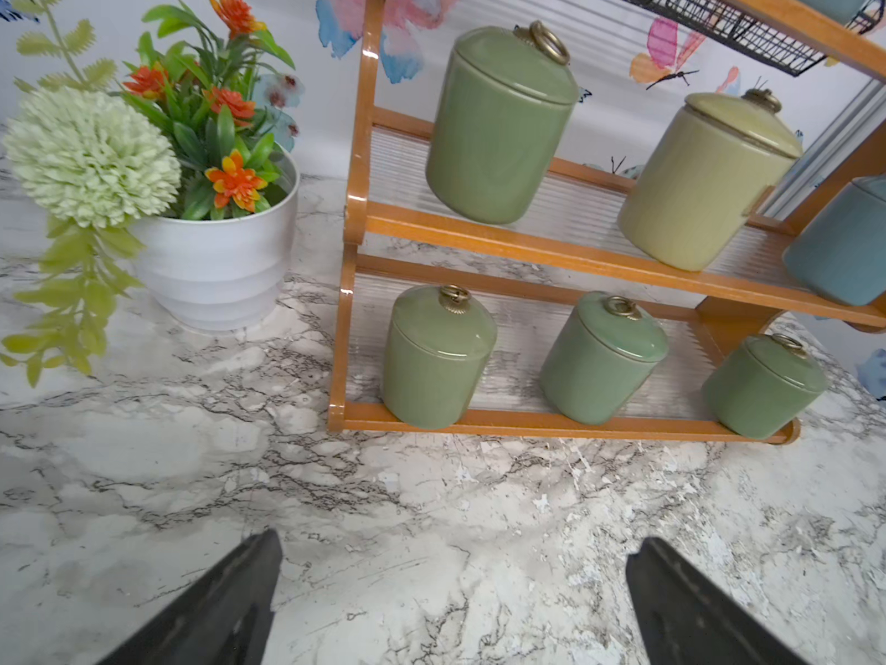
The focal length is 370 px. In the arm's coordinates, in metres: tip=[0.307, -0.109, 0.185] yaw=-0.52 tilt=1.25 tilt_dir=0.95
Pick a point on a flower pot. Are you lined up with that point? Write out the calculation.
Flower pot: at (211, 269)
Spot straight below the gripper: (365, 646)
Error right in the image ≈ -0.139 m
Error up in the image ≈ 0.175 m
Image right, in the arm's axes = (cos(yaw), sin(yaw)) = (cos(-0.52), sin(-0.52)) = (0.868, -0.497)
Image up, in the arm's axes = (-sin(yaw), cos(yaw)) = (0.497, 0.868)
Move = error right × image right + error up × image up = -0.139 × (0.868, -0.497) + 0.175 × (0.497, 0.868) = (-0.034, 0.221) m
Target = tip + move = (0.307, -0.109) + (-0.034, 0.221) = (0.273, 0.112) m
Length of the move = √((-0.034)² + 0.221²) = 0.224 m
Lined up (within 0.02 m)? 0.224 ≥ 0.02, so no
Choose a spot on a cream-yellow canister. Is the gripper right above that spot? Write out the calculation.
Cream-yellow canister: at (724, 153)
Spot straight below the gripper: (365, 646)
Error right in the image ≈ 0.156 m
Error up in the image ≈ 0.200 m
Image right, in the arm's axes = (cos(yaw), sin(yaw)) = (cos(-0.52), sin(-0.52)) = (0.868, -0.497)
Image up, in the arm's axes = (-sin(yaw), cos(yaw)) = (0.497, 0.868)
Move = error right × image right + error up × image up = 0.156 × (0.868, -0.497) + 0.200 × (0.497, 0.868) = (0.235, 0.096) m
Target = tip + move = (0.307, -0.109) + (0.235, 0.096) = (0.542, -0.013) m
Length of the move = √(0.235² + 0.096²) = 0.254 m
Lined up (within 0.02 m)? 0.254 ≥ 0.02, so no
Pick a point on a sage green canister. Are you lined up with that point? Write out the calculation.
Sage green canister: at (510, 88)
Spot straight below the gripper: (365, 646)
Error right in the image ≈ 0.014 m
Error up in the image ≈ 0.176 m
Image right, in the arm's axes = (cos(yaw), sin(yaw)) = (cos(-0.52), sin(-0.52)) = (0.868, -0.497)
Image up, in the arm's axes = (-sin(yaw), cos(yaw)) = (0.497, 0.868)
Move = error right × image right + error up × image up = 0.014 × (0.868, -0.497) + 0.176 × (0.497, 0.868) = (0.100, 0.146) m
Target = tip + move = (0.307, -0.109) + (0.100, 0.146) = (0.407, 0.037) m
Length of the move = √(0.100² + 0.146²) = 0.177 m
Lined up (within 0.02 m)? 0.177 ≥ 0.02, so no
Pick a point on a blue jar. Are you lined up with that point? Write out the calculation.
Blue jar: at (883, 225)
Spot straight below the gripper: (365, 646)
Error right in the image ≈ 0.329 m
Error up in the image ≈ 0.222 m
Image right, in the arm's axes = (cos(yaw), sin(yaw)) = (cos(-0.52), sin(-0.52)) = (0.868, -0.497)
Image up, in the arm's axes = (-sin(yaw), cos(yaw)) = (0.497, 0.868)
Move = error right × image right + error up × image up = 0.329 × (0.868, -0.497) + 0.222 × (0.497, 0.868) = (0.396, 0.029) m
Target = tip + move = (0.307, -0.109) + (0.396, 0.029) = (0.703, -0.080) m
Length of the move = √(0.396² + 0.029²) = 0.397 m
Lined up (within 0.02 m)? 0.397 ≥ 0.02, so no
